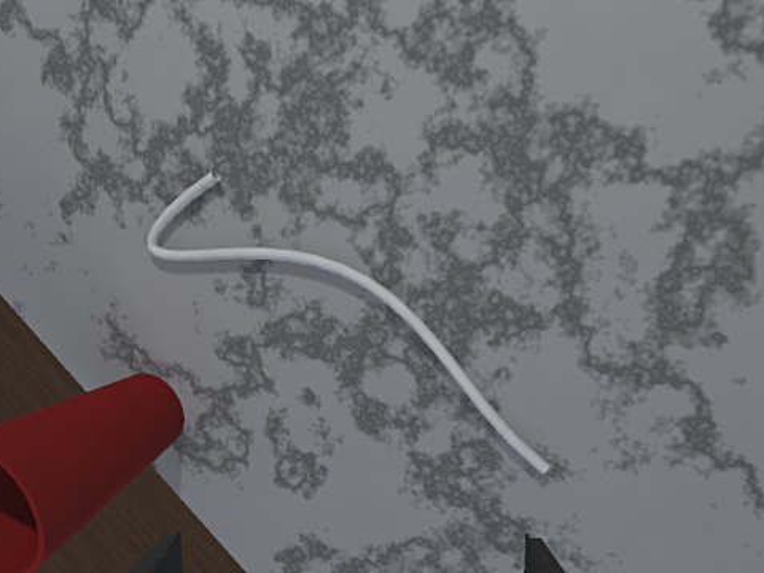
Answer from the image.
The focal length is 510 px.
the cup less than 80 millimeters from the end effector fingertips
True or false?
False.

How much should the hand move up or down, in its own frame, to line up with pixel (x=752, y=26)?
Up by 150 millimeters.

With 30 millimeters more along my pointing direction, would I still be short of pixel (x=752, y=26)? True or false?
True.

What up/down adjustment of the end effector, in its own frame, centers it on pixel (x=554, y=312)?
Up by 47 millimeters.

